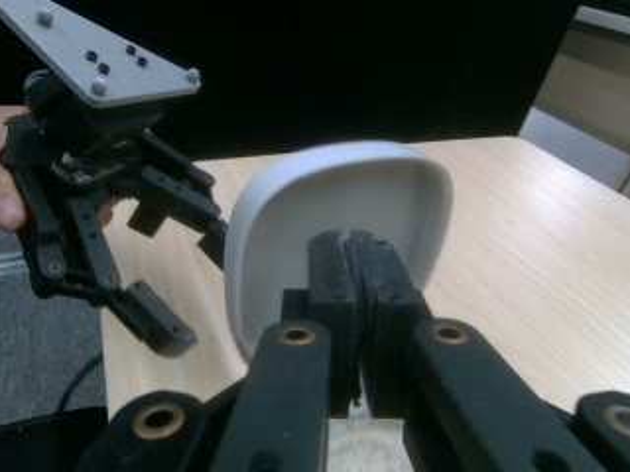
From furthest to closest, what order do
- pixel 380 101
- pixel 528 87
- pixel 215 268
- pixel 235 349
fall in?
pixel 528 87, pixel 380 101, pixel 215 268, pixel 235 349

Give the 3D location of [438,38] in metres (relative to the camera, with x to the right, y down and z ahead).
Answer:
(0.297, -0.479, 1.038)

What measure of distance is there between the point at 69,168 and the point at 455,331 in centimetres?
19.4

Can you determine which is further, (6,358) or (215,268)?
(6,358)

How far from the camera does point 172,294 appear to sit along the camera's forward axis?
0.998 feet

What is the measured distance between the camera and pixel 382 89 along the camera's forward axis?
1.055m

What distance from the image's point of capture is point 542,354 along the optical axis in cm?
30.2

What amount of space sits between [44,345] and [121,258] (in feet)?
2.815

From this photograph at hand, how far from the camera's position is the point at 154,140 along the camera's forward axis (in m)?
0.241

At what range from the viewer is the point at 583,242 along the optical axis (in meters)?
0.423

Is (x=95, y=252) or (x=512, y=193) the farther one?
(x=512, y=193)

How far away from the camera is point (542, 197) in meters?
0.487

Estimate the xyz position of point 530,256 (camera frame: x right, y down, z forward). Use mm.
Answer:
(197, 19, 394)

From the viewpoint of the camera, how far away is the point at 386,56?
100.9cm

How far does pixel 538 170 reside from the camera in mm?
546

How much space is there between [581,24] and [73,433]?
1.803 m

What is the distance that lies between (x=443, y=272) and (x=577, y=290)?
11.5cm
